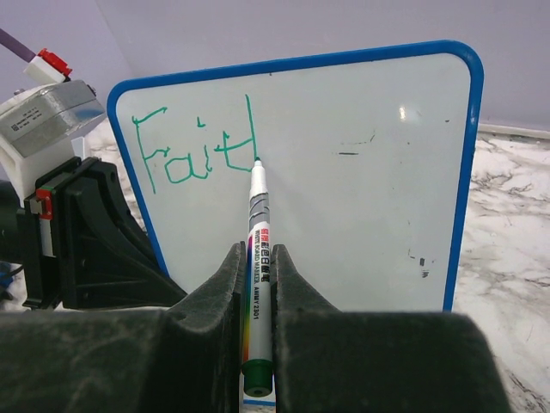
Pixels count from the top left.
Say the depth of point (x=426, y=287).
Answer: 22.4cm.
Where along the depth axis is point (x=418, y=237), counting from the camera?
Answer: 20.7cm.
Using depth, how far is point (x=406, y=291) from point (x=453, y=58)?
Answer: 14.5cm.
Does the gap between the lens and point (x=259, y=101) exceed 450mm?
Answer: No.
